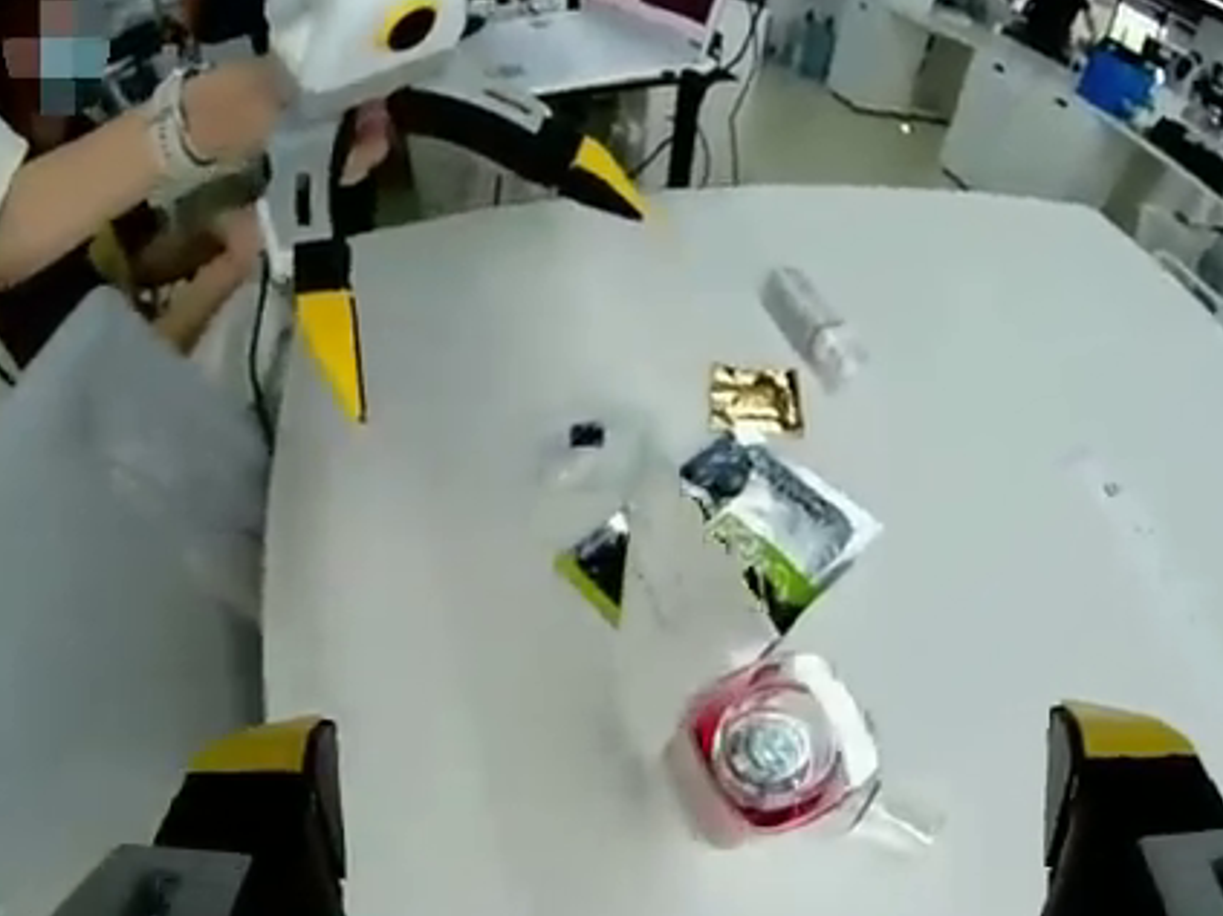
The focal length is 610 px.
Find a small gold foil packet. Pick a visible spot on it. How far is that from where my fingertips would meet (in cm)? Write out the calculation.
Where the fingertips would meet: pixel (741, 703), depth ≈ 12.8 cm
Small gold foil packet: pixel (750, 400), depth ≈ 42.4 cm
Ahead = object depth - fingertip depth = 42.4 - 12.8 = 29.6 cm
Right of the fingertips ≈ 3.0 cm
Down from the fingertips ≈ -9.3 cm
Straight-line distance = sqrt(ahead^2 + right^2 + down^2) = sqrt(29.6^2 + 3.0^2 + (-9.3)^2) = 31.2 cm
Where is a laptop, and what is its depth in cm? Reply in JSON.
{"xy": [628, 24], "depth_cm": 64.1}
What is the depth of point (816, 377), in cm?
45.2
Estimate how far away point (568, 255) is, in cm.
52.6
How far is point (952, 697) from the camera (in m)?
0.295
